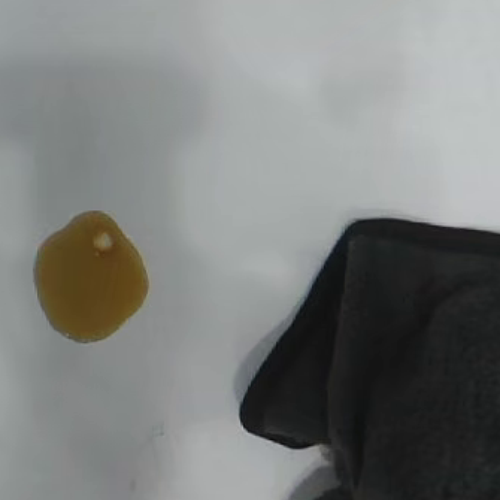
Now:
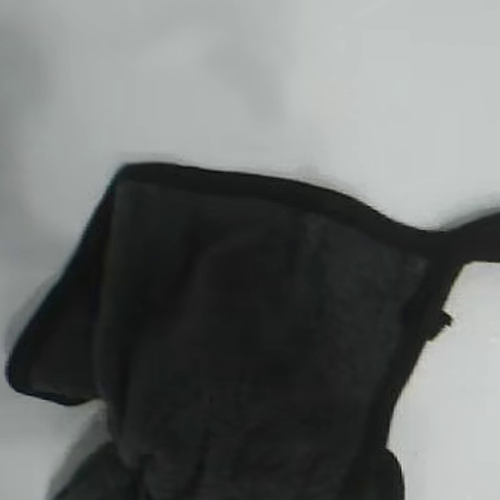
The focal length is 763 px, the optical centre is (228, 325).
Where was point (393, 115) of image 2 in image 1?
out of view
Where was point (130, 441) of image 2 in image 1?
[370, 492]
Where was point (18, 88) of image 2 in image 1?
[261, 149]
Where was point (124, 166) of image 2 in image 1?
[354, 222]
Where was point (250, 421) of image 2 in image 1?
[484, 481]
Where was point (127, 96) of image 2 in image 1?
[364, 156]
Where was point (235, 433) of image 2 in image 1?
[471, 493]
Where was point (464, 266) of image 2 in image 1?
out of view
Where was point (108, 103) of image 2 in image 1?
[345, 163]
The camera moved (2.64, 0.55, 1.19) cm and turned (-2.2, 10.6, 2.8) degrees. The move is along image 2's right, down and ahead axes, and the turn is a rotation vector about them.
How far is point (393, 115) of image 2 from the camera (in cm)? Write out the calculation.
Match in image 1: out of view, so can't triangulate
Estimated depth ~ 23.1 cm
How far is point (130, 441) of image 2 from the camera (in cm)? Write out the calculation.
Match in image 1: (370, 492)
Lens distortion: small
With the camera's turn undone = (370, 492) rotated by (2.2, -10.6, -2.8) degrees = (234, 455)
Disparity in x = 234 - 130 = 104 px
Pixels from centre = 234 - 228 = 6 px
Depth = (focal length * move right - pixels from centre * move ahead) / disparity = (763 * 2.64 - 6 * 1.19) / 104 = (2014.32 - 7.14) / 104 = 2007.18 / 104 = 19.3 cm
